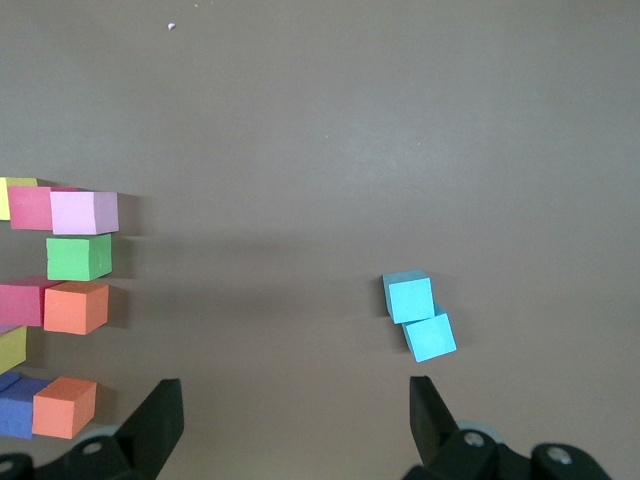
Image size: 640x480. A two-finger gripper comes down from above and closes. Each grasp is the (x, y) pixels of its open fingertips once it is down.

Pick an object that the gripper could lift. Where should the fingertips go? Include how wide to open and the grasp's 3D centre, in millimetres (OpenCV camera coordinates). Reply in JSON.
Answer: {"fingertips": [[390, 325], [443, 299]], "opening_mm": 88, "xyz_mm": [141, 106, 577]}

